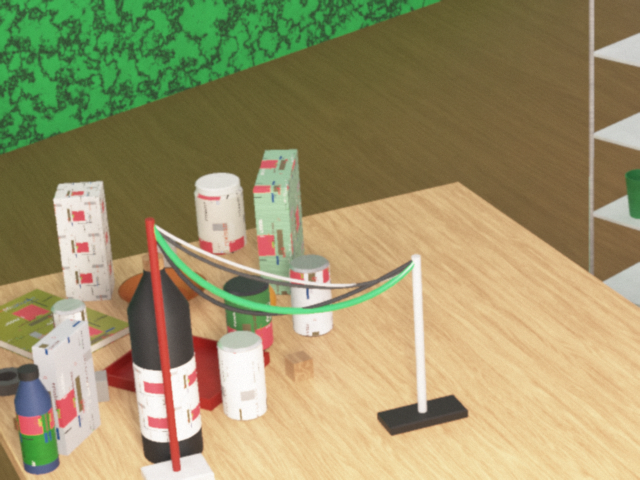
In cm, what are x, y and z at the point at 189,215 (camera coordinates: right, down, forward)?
(-38.8, -7.3, 519.1)

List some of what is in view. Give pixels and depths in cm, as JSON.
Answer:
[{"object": "bottle", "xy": [153, 371], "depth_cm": 244.9}, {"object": "box", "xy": [69, 382], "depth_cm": 253.4}]

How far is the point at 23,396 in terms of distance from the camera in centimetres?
246.7

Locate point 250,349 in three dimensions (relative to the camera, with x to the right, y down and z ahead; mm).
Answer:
(-102, 161, 2569)

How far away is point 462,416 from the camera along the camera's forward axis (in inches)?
101.51

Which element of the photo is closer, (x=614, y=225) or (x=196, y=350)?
(x=196, y=350)

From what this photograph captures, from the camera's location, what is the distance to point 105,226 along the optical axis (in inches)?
118.60

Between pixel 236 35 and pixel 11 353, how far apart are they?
360.8 cm

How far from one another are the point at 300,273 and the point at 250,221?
7.630ft

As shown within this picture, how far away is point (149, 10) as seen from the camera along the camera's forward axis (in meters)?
6.037

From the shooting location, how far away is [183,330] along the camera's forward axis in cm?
244.2

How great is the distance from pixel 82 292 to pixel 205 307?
221 mm

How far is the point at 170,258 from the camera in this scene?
7.689 ft

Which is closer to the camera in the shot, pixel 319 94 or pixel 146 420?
pixel 146 420

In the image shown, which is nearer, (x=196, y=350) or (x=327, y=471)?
(x=327, y=471)

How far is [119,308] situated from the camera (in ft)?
9.828

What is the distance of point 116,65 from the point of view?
5.998m

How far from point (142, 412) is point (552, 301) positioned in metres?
0.783
